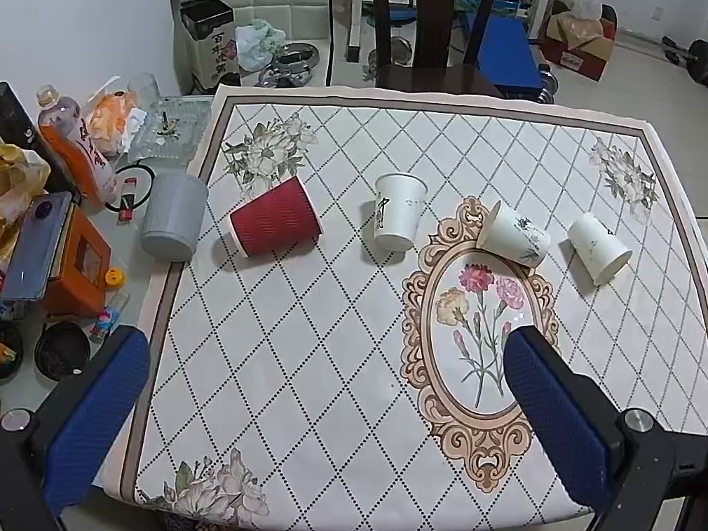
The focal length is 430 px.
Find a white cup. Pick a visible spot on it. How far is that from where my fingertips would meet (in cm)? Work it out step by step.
Where the fingertips would meet: pixel (323, 315), depth ≈ 13.1 cm
White cup: pixel (397, 212), depth ≈ 54.2 cm
Forward = object depth - fingertip depth = 54.2 - 13.1 = 41.1 cm
Right of the fingertips ≈ 9.3 cm
Down from the fingertips ≈ -2.2 cm
Distance = √(forward² + right² + down²) = √(41.1² + 9.3² + (-2.2)²) = 42.2 cm
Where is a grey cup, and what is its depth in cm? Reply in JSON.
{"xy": [174, 216], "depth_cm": 53.9}
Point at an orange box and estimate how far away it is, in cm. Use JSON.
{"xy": [69, 264], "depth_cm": 46.1}
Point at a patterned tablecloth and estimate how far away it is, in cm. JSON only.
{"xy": [322, 358], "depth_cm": 49.0}
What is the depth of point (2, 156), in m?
0.45
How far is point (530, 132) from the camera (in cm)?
70.3
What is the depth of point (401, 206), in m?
0.54
